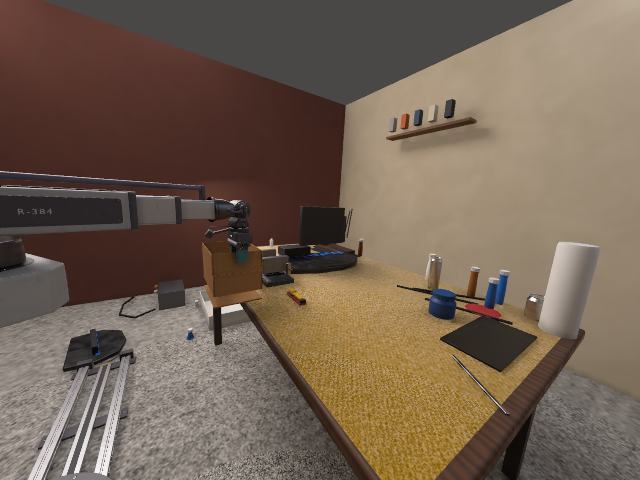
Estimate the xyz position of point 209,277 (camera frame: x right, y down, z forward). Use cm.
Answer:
(-42.0, 14.3, 88.2)

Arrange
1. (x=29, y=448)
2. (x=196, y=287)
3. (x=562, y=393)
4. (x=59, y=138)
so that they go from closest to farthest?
(x=29, y=448), (x=562, y=393), (x=59, y=138), (x=196, y=287)

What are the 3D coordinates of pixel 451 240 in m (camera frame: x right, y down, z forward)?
(1.323, 0.005, 2.334)

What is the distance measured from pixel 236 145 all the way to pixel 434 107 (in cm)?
217.1

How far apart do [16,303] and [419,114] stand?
2.82m

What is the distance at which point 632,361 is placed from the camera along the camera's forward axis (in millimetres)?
1453

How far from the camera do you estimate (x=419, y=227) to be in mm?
2619

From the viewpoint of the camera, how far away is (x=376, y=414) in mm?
457

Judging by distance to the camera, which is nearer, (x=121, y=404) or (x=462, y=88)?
(x=121, y=404)

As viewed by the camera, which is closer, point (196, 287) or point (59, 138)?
point (59, 138)

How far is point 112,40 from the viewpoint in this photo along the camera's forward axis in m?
2.07

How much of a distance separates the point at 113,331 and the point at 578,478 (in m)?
2.87

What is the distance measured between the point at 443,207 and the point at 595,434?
1795mm

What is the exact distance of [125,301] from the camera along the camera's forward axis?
236.2cm

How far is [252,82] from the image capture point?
9.048 ft

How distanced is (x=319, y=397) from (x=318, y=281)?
2.280 feet

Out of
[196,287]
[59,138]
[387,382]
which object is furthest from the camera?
[196,287]

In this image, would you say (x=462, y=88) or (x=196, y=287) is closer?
(x=462, y=88)

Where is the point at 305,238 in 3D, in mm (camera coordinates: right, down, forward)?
(-82, -8, 1309)

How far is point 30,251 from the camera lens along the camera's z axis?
2016 mm

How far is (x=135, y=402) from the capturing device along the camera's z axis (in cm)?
125.1

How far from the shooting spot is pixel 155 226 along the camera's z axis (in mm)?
2479

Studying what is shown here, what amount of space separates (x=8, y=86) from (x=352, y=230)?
356.6cm
